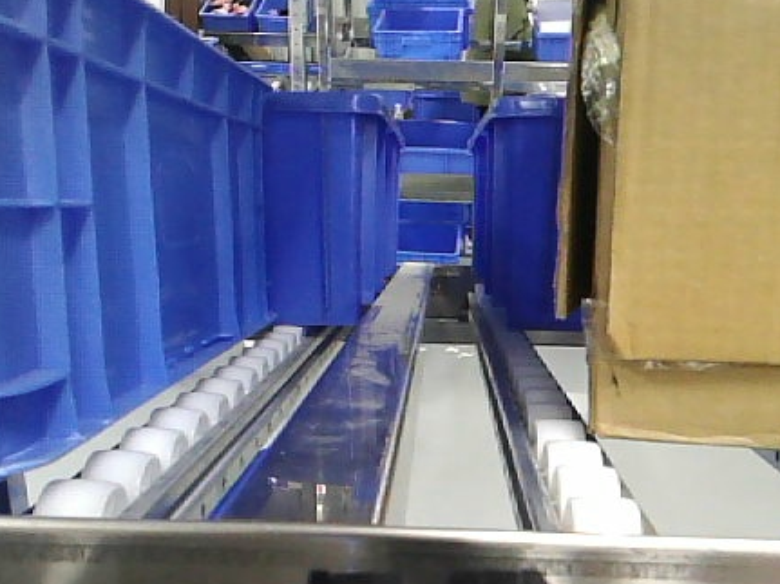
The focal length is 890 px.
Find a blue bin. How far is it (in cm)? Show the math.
Pixel: (520, 132)
Opposite edges: (512, 97), (530, 328)
Apparent size = sqrt((530 - 512)**2 + (328 - 97)**2) = 232 px
True size ~ 17.2 cm
Depth = focal length * true size / apparent size = 890 * 17.2 / 232 = 66.0 cm
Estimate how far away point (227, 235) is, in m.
0.53
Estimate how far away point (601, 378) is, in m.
0.37
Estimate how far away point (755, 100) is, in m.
0.33
